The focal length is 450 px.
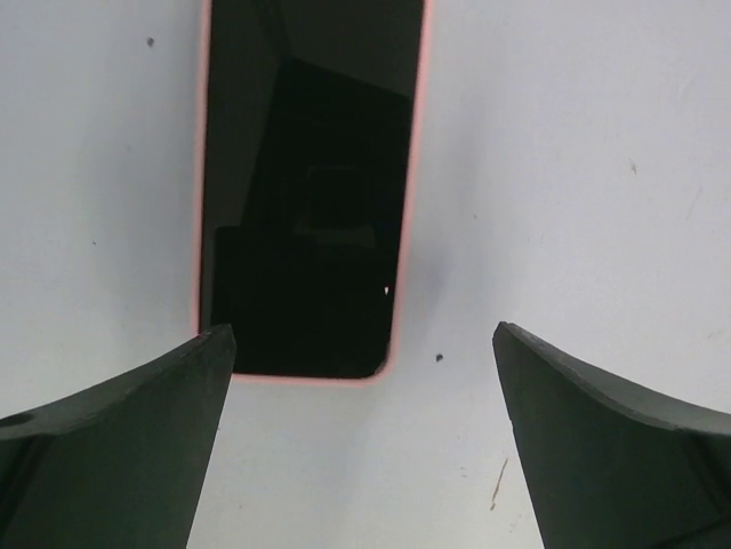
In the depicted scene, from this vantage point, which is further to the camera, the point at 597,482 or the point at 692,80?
the point at 692,80

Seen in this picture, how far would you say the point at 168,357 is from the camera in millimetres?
115

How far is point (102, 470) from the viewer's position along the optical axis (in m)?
0.078

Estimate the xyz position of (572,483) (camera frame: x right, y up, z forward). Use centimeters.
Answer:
(4.4, -4.4, 9.5)

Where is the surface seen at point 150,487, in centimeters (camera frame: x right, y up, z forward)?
(-4.7, -4.5, 9.4)

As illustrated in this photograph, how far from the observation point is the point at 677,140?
177 mm

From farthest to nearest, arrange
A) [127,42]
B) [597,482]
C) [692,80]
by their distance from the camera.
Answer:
[692,80] > [127,42] > [597,482]

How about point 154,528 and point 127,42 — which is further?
point 127,42

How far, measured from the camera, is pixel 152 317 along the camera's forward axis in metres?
0.162

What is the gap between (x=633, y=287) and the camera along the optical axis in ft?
0.606

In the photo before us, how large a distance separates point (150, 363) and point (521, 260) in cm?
13.5

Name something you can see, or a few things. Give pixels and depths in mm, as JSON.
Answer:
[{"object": "pink-edged black-screened phone", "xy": [308, 195], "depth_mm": 157}, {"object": "pale table", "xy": [571, 172], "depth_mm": 173}]

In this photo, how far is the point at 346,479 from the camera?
0.600ft

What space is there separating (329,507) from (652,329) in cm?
15.6

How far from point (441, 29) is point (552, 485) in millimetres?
149

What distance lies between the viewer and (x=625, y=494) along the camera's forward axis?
0.247 ft

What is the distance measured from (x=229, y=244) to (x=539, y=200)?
11.8cm

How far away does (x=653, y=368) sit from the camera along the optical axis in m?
0.192
